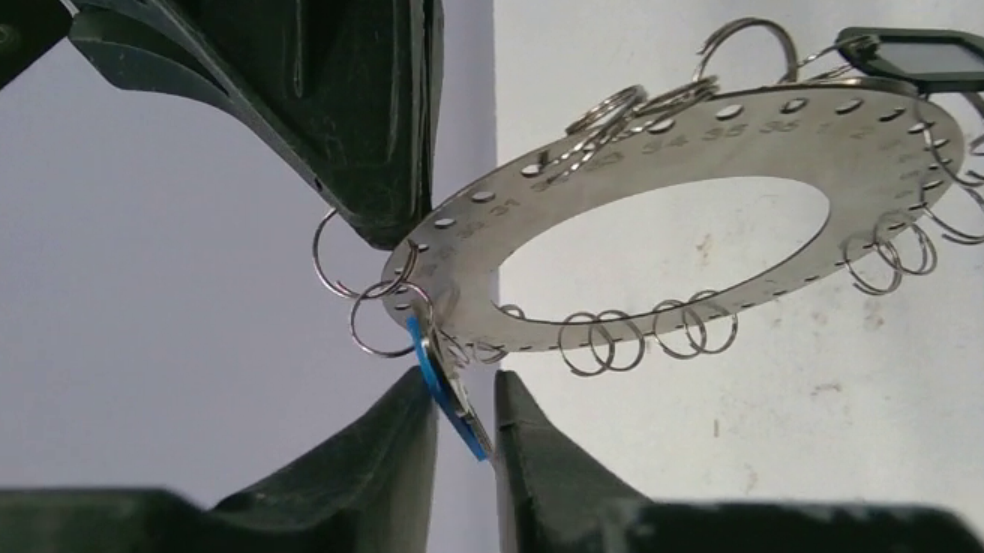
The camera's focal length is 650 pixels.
After rotating the image a quarter turn to the right, would the blue tag near [431, 373] sit above or below the black tag near [947, 60]?
A: above B: below
Answer:
A
Should a rope on the black tag near [947, 60] be pulled rightwards to centre it in the frame?
A: no B: yes
Answer:
A
If detections are sorted by top-left-origin y in descending order, which comes first, the blue tag near [431, 373] or the black tag near [947, 60]?
A: the blue tag B: the black tag
Answer:
A
